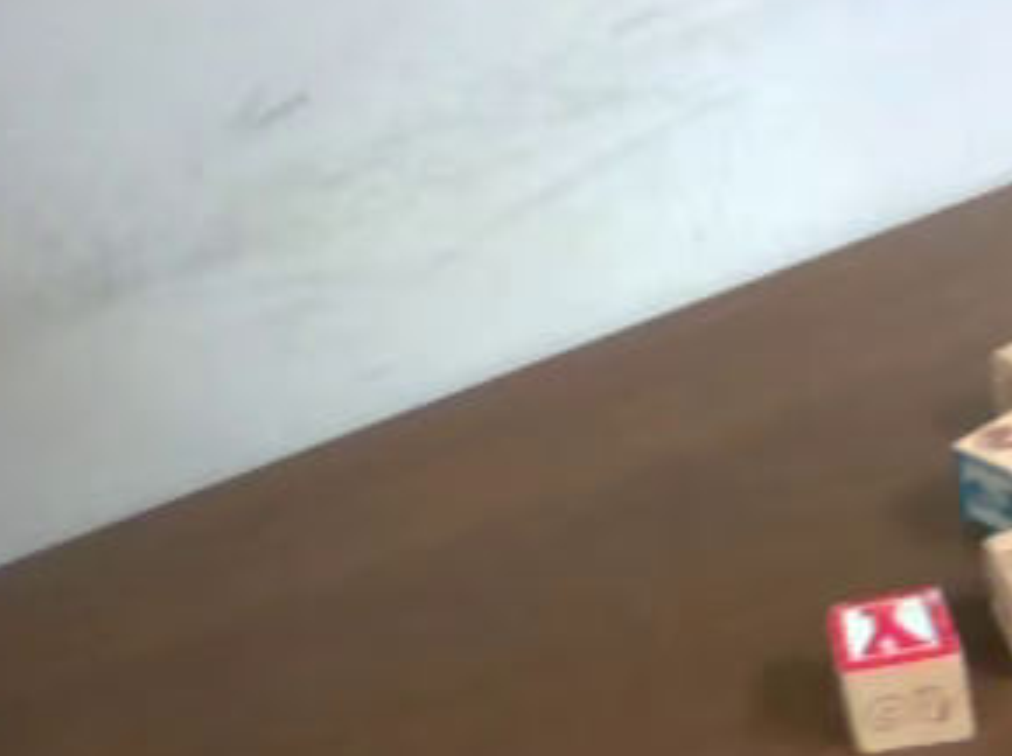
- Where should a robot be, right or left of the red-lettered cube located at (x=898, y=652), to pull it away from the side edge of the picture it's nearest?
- left
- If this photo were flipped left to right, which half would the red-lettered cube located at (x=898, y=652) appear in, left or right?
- left
